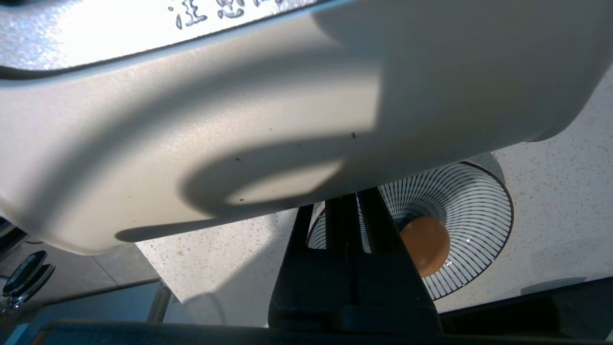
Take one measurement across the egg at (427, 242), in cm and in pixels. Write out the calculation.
Real span ≈ 4.5 cm
Edge pixels: (416, 218), (440, 267)
Apparent span = √((440 - 416)² + (267 - 218)²) = 55 px
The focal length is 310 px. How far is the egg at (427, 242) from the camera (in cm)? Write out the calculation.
Distance = focal length · real span / apparent span = 310 · 4.5 / 55 = 25.4 cm
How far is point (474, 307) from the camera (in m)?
0.38
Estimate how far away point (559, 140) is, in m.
0.24
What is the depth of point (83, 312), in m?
1.44
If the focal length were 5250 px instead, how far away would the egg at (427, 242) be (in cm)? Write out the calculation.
Distance = focal length · real span / apparent span = 5250 · 4.5 / 55 = 429.5 cm
